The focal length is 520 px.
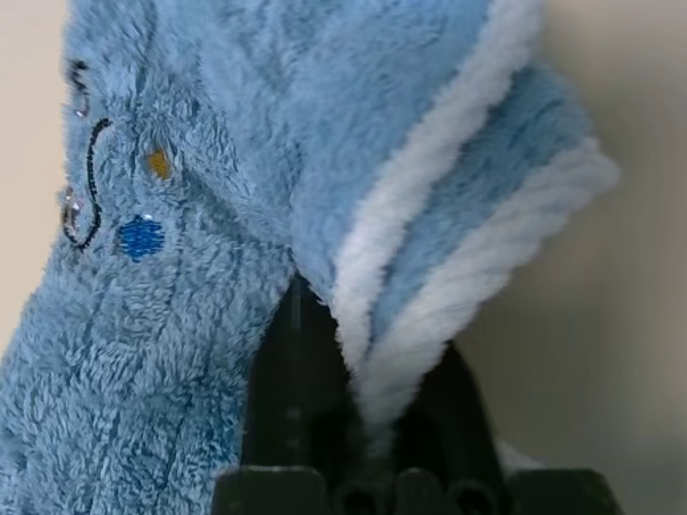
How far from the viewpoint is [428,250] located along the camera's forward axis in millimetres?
85

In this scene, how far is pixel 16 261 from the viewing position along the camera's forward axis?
159mm

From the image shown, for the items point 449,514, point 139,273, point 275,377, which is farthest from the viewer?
point 139,273

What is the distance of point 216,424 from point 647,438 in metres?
0.109

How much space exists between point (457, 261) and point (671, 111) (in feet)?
0.316

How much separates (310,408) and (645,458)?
0.106 metres

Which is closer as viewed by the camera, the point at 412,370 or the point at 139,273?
the point at 412,370

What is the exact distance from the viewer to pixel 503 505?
67mm

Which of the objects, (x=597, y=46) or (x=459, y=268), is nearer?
(x=459, y=268)

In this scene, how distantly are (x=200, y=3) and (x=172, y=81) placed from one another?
0.061 ft

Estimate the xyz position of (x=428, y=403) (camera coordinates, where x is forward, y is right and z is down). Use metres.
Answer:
(0.081, 0.013, 0.022)

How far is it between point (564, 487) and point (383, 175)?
5.2 centimetres

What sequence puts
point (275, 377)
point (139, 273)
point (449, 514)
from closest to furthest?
point (449, 514) → point (275, 377) → point (139, 273)

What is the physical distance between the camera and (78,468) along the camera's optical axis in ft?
0.361

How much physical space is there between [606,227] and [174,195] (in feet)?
0.365

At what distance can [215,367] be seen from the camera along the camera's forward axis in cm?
11.7

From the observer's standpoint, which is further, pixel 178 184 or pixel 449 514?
pixel 178 184

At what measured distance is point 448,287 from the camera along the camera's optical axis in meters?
0.083

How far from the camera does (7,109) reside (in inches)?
6.36

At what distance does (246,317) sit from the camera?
0.116 metres

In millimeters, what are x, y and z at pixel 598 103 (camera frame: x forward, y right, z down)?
(142, 68, -41)

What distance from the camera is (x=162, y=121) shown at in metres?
0.120

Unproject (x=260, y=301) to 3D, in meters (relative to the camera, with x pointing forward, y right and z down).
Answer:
(0.116, -0.019, 0.010)
